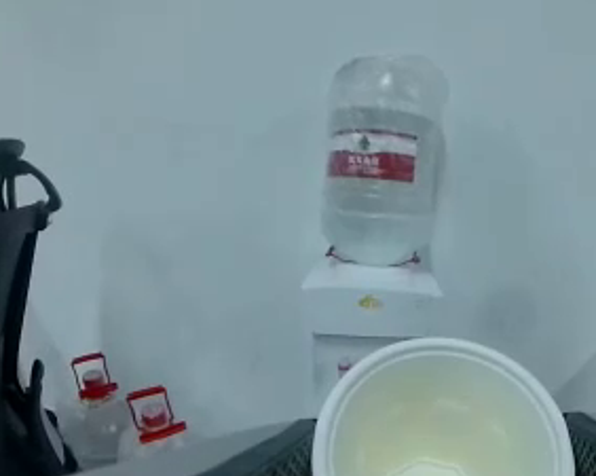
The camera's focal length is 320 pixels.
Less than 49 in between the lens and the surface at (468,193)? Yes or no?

yes

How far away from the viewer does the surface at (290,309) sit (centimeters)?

approximately 92.9 cm

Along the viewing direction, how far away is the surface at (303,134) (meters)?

approximately 0.871 m

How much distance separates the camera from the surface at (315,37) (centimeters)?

approximately 83.7 cm

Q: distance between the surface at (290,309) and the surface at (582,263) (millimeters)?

approximately 923 mm

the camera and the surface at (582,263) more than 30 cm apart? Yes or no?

yes

